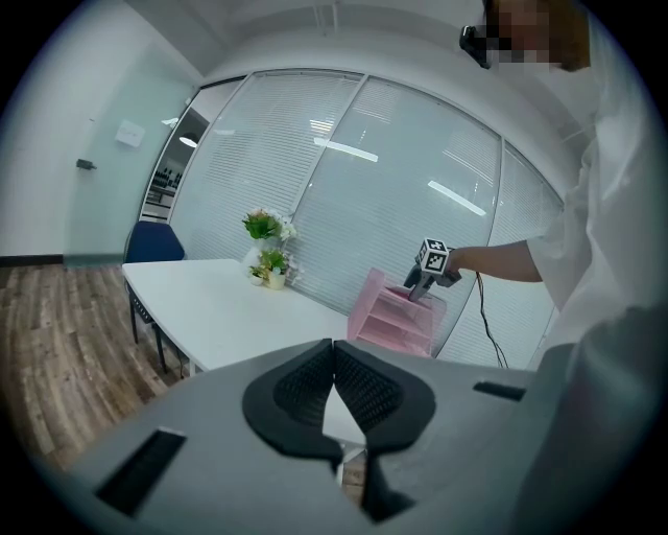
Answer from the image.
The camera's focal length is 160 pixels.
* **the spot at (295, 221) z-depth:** 84.2 cm.
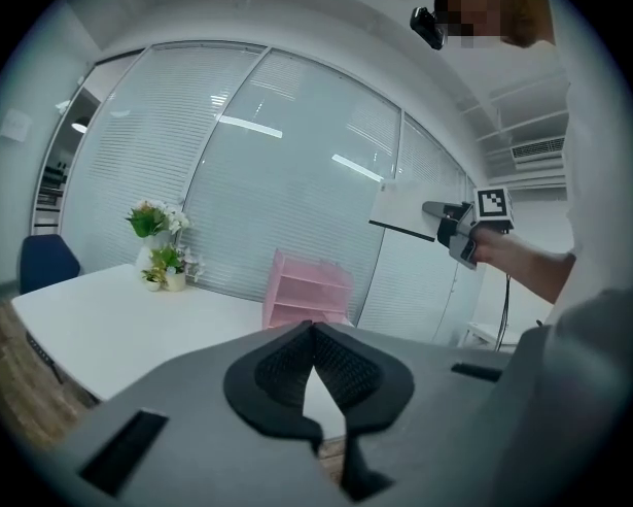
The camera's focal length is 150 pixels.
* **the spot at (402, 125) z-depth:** 92.1 cm.
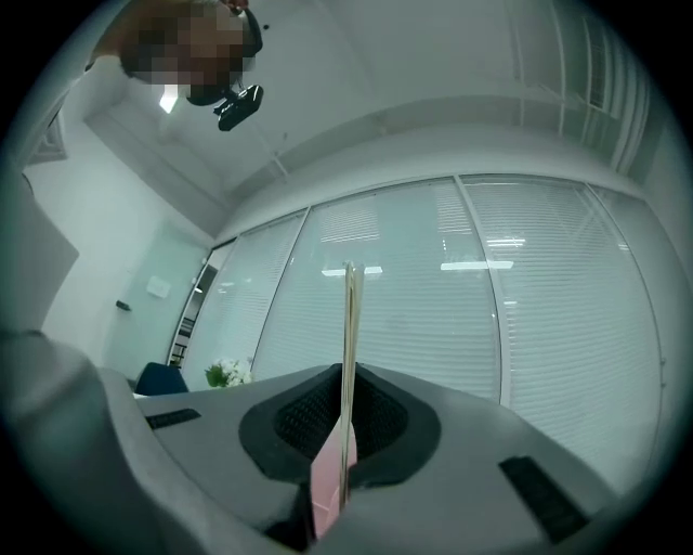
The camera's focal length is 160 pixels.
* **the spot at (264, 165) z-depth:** 218.0 cm.
